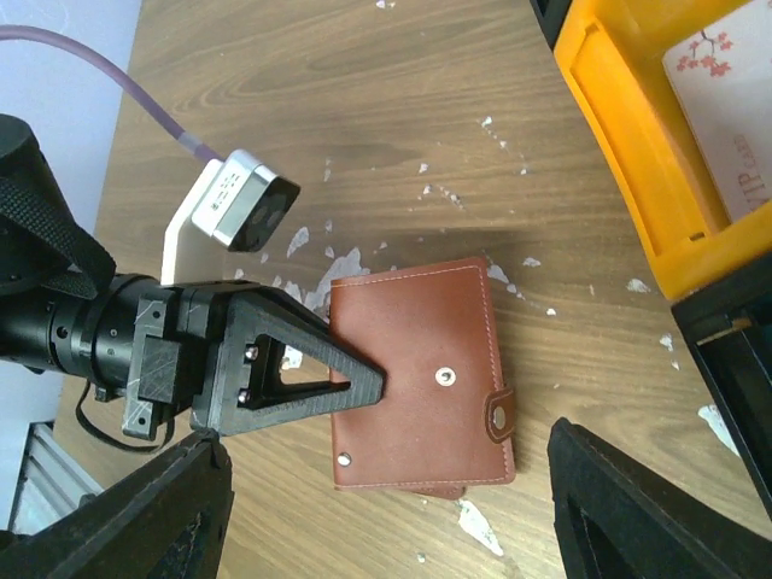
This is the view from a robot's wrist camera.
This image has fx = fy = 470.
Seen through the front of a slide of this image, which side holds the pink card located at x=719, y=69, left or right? right
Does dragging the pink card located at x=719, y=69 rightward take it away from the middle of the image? yes
